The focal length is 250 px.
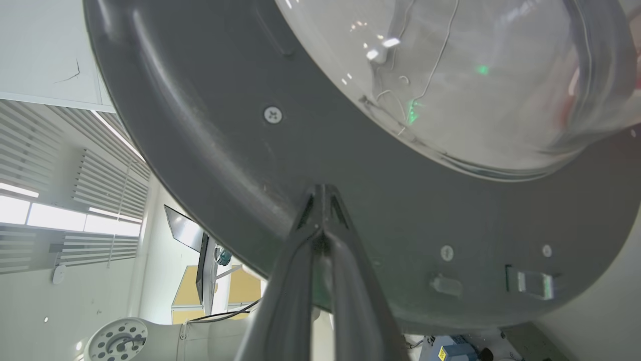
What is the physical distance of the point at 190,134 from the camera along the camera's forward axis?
0.115 metres
